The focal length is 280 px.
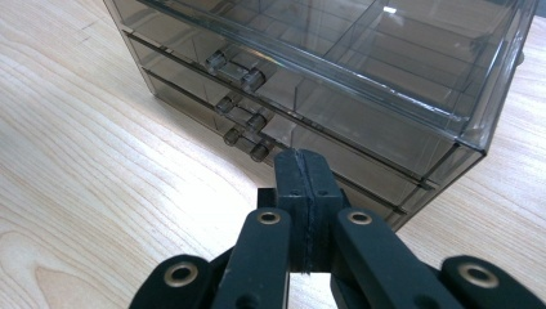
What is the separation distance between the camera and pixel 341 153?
15.2cm

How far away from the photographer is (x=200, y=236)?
0.19m

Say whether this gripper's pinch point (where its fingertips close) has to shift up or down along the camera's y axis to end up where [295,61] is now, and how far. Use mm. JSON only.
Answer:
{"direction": "up", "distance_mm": 49}

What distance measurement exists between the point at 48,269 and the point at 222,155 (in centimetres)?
13.8

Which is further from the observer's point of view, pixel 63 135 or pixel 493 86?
pixel 63 135

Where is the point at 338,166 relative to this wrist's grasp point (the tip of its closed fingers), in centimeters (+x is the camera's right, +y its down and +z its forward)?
(2.9, 0.1, 5.1)

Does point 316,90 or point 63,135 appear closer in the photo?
point 316,90

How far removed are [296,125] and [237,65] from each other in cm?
4.6

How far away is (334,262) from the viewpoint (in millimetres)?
71

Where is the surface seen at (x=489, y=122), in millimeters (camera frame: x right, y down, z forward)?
(83, -12, 105)

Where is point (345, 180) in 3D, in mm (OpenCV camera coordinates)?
(44, 16, 169)

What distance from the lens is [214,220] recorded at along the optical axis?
196 millimetres

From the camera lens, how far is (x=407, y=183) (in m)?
0.14

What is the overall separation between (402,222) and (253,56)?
0.12 metres

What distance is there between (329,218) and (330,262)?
1.3 centimetres

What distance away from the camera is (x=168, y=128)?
24.1 centimetres

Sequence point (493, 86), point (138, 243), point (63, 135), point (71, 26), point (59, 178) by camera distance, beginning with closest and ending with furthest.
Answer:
point (493, 86) < point (138, 243) < point (59, 178) < point (63, 135) < point (71, 26)

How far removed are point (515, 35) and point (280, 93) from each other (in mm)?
120

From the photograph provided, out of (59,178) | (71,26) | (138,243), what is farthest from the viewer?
(71,26)

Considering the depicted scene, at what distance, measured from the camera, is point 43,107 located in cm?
26.0

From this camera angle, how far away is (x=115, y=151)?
0.23m

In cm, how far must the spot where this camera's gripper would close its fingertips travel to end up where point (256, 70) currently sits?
6.1

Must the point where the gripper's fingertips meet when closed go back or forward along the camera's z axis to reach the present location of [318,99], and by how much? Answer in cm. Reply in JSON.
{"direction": "forward", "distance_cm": 2.0}

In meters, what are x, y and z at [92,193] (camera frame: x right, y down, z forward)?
(-0.137, 0.030, 0.211)

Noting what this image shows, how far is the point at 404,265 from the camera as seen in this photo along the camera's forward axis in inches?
2.05

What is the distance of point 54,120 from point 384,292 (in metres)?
0.30
